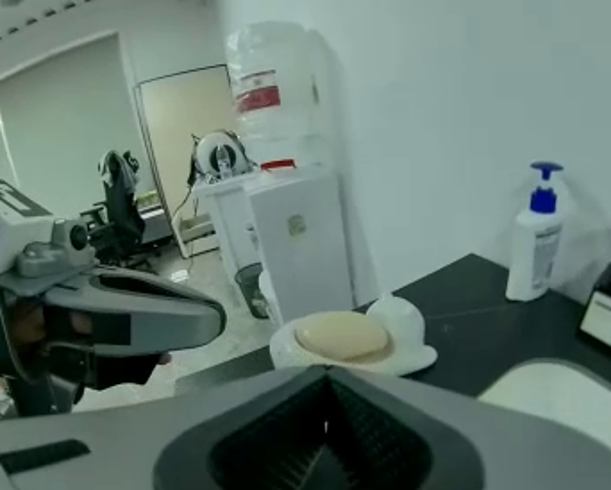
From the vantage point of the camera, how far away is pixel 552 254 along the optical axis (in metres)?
0.245

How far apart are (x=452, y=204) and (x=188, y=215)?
1686 millimetres

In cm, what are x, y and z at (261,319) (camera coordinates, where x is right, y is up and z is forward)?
(-25.4, -42.6, 151.8)

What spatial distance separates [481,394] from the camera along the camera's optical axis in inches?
7.97

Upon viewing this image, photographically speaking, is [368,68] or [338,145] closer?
[368,68]

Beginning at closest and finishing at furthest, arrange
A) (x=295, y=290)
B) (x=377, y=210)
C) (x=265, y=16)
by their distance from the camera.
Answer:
1. (x=377, y=210)
2. (x=295, y=290)
3. (x=265, y=16)

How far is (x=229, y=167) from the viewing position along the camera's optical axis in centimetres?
145.9

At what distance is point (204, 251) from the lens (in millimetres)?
2534

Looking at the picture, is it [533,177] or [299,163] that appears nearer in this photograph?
[533,177]

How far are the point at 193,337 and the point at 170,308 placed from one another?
0.073ft

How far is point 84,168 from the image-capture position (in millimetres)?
2459

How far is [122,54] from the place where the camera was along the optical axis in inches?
88.30

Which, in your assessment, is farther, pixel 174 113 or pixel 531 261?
pixel 174 113

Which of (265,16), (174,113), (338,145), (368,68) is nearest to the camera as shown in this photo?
(368,68)

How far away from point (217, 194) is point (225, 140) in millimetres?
453

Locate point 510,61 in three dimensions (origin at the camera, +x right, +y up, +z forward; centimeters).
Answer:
(25.2, 23.1, 24.2)

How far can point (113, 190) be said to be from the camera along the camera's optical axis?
2.155 metres

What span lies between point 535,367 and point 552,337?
47 mm

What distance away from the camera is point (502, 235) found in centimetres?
34.1

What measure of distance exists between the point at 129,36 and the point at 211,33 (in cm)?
89.9

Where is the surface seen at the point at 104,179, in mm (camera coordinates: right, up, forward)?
(-1836, 579, 2132)

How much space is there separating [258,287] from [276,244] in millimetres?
728

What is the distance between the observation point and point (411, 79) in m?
0.413
